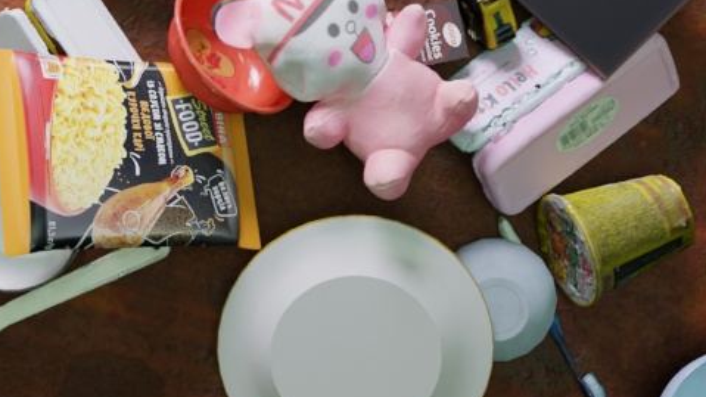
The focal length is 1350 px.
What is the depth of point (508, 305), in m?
1.124
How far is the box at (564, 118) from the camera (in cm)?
117.4
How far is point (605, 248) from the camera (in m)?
1.097
